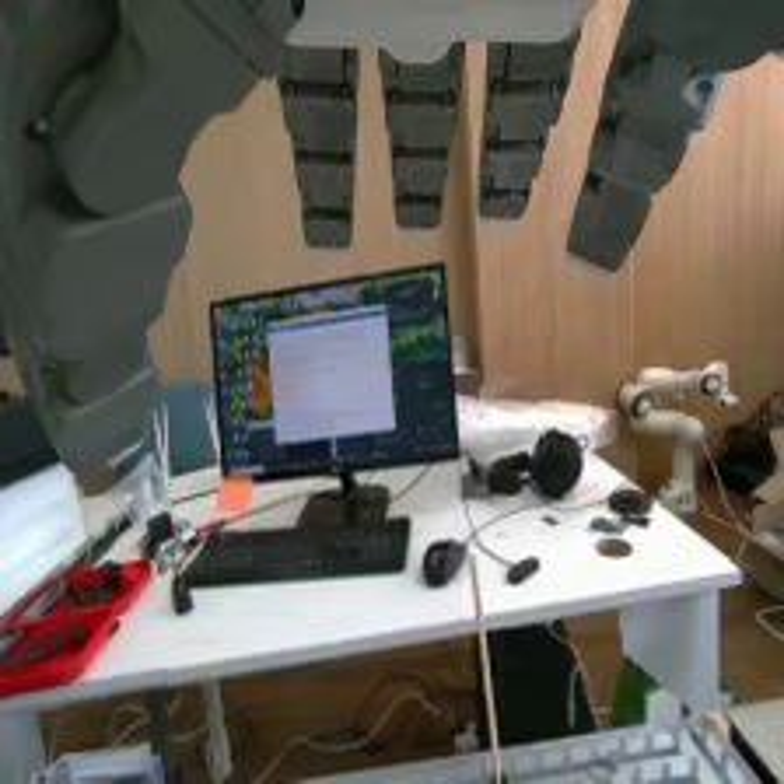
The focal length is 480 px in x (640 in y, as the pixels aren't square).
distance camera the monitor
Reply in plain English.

The range from the camera to the monitor is 1081 mm.

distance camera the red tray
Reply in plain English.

The range from the camera to the red tray is 769 mm.

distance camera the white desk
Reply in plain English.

The range from the camera to the white desk is 790 mm.

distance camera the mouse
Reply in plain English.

The range from the camera to the mouse is 819 mm.

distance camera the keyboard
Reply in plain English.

The range from the camera to the keyboard is 937 mm.

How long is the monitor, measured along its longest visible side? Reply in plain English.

The span of the monitor along its longest direction is 535 mm.

